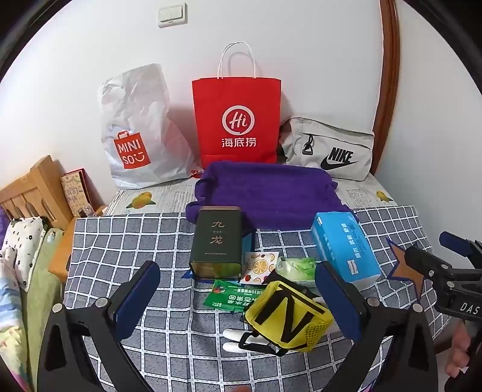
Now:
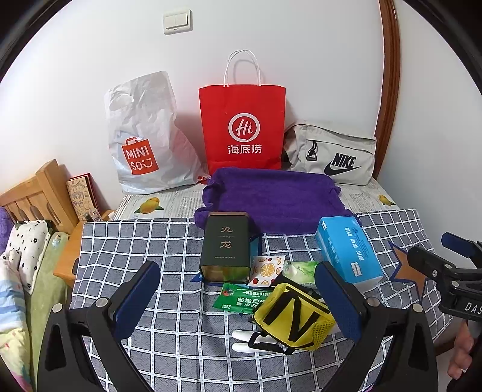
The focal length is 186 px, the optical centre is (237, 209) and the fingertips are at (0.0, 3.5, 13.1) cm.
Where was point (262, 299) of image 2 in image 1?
[254, 297]
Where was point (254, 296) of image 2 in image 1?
[246, 294]
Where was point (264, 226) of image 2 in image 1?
[258, 222]
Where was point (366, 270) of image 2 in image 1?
[363, 268]
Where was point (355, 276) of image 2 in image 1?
[352, 274]
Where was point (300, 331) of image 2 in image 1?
[293, 332]
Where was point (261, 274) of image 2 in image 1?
[253, 271]
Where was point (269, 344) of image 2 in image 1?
[260, 345]
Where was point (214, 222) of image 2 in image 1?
[205, 217]
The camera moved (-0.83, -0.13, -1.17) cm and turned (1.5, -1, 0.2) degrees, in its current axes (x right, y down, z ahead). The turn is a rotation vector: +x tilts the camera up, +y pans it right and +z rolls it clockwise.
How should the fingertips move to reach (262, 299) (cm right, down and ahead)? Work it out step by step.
Same point in image 1: (254, 297)
Lens distortion: small
Without the rotation = (254, 297) rotated by (-1.5, 1, -0.2) degrees = (258, 303)
Shift in x = 258 - 262 = -4 px, too small to triangulate
Estimated depth ≈ 26.7 cm
Right of the camera ≈ 3.9 cm
Down from the camera ≈ 14.2 cm
Offset = (right, down, depth) - fingertips = (3.9, 14.2, 26.7) - (0.0, 3.5, 13.1) = (3.9, 10.7, 13.6) cm
Between the fingers? no
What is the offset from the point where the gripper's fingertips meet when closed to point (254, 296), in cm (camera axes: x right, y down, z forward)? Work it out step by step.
Same point in image 1: (246, 294)
Lens distortion: small
Without the rotation = (246, 294) rotated by (-1.5, 1, -0.2) degrees = (250, 300)
Shift in x = 250 - 254 = -4 px, too small to triangulate
Estimated depth ≈ 27.3 cm
Right of the camera ≈ 2.7 cm
Down from the camera ≈ 13.9 cm
Offset = (right, down, depth) - fingertips = (2.7, 13.9, 27.3) - (0.0, 3.5, 13.1) = (2.7, 10.4, 14.2) cm
Between the fingers? no
